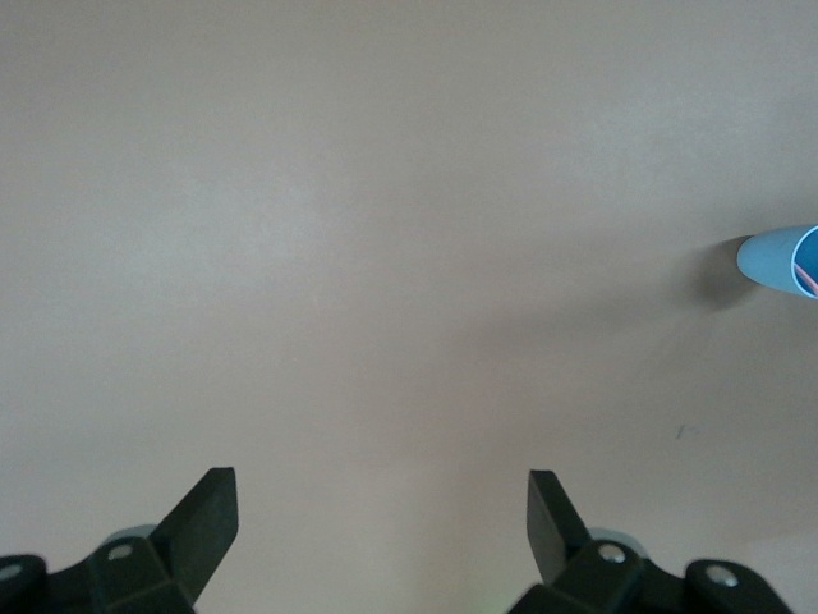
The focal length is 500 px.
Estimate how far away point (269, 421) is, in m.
0.625
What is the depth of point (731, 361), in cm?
61.9
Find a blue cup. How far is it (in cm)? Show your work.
Location: (780, 261)
Opposite edges: (777, 229), (777, 289)
Apparent span = 289 − 229 = 60 px
Real span ≈ 6.6 cm
Depth = focal length × real span / apparent span = 500 × 6.6 / 60 = 55.0 cm
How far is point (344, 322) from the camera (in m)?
0.606
